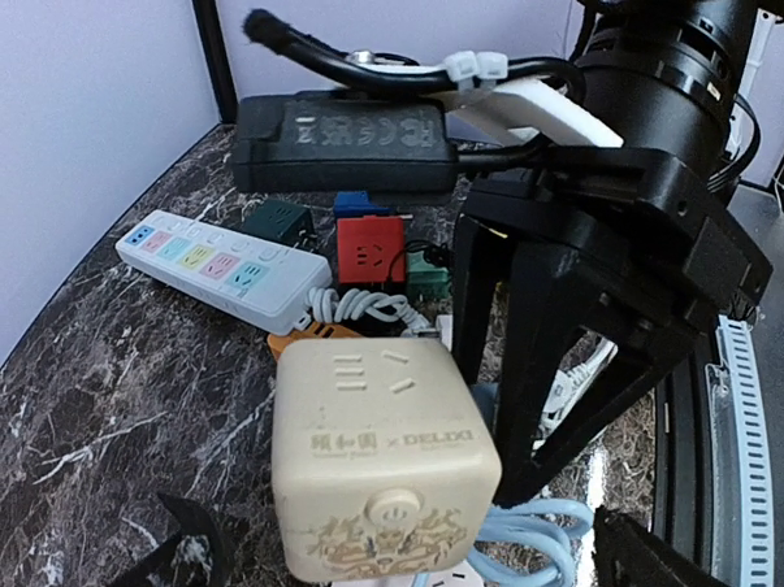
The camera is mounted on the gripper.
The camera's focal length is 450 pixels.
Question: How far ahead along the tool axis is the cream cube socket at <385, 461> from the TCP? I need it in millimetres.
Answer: 13 millimetres.

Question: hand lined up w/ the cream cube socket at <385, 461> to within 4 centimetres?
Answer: Yep.

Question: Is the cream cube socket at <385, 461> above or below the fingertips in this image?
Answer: Above.

